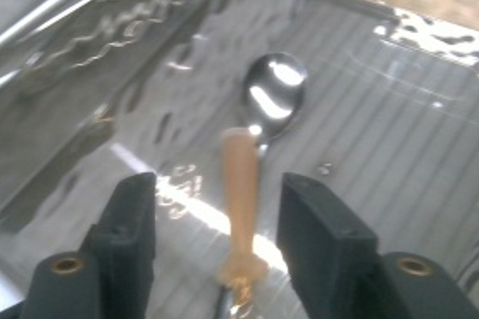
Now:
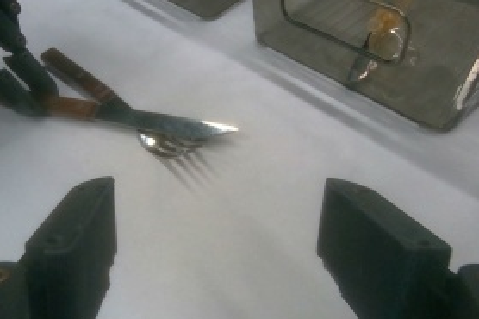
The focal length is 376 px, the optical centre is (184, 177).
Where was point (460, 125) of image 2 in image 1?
out of view
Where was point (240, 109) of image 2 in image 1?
out of view
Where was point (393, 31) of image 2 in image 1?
out of view
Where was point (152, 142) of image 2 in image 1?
out of view
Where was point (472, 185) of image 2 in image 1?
out of view
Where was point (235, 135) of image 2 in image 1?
out of view
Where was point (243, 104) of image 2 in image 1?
out of view
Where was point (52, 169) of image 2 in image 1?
out of view
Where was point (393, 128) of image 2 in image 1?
out of view
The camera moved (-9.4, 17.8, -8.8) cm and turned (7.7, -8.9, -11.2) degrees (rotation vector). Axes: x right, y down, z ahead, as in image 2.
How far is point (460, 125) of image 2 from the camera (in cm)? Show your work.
In image 1: out of view, so can't triangulate
Depth by eye ≈ 20.6 cm
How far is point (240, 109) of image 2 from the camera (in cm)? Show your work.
In image 1: out of view, so can't triangulate
Depth by eye ≈ 24.9 cm
